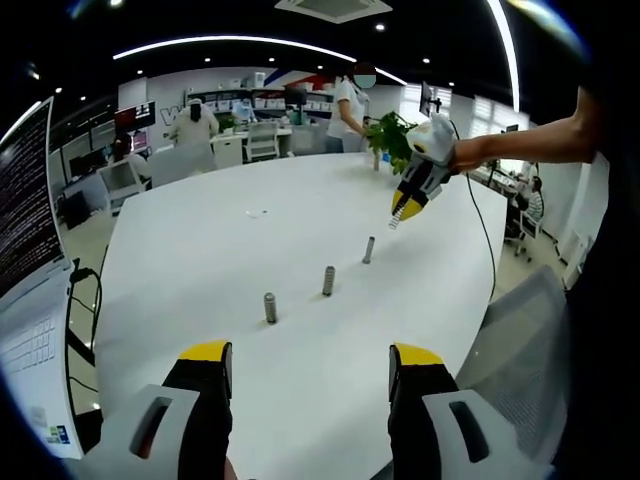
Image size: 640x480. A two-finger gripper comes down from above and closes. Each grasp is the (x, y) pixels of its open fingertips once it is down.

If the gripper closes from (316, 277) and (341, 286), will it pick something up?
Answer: Yes

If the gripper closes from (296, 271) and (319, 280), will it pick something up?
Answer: No

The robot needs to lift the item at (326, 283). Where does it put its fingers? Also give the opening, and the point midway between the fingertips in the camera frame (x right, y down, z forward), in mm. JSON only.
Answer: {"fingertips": [[317, 282], [339, 282]], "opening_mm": 36, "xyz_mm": [22, 53, 338]}

